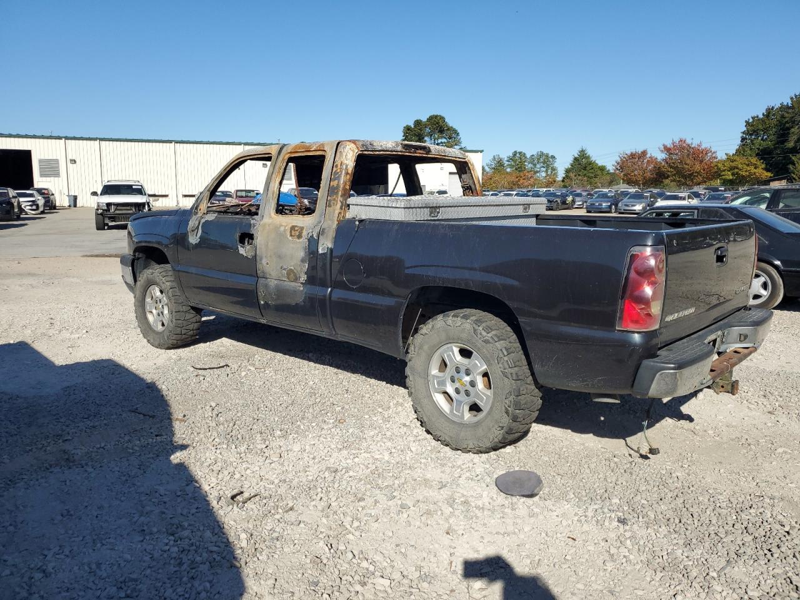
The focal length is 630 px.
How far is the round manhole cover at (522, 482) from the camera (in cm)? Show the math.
Edge pixels: (495, 480), (543, 485)
Actual size ≈ 27.8 cm
Apparent size = √((543 - 495)² + (485 - 480)²) = 48 px
Depth = focal length × actual size / apparent size = 630 × 27.8 / 48 = 364.9 cm
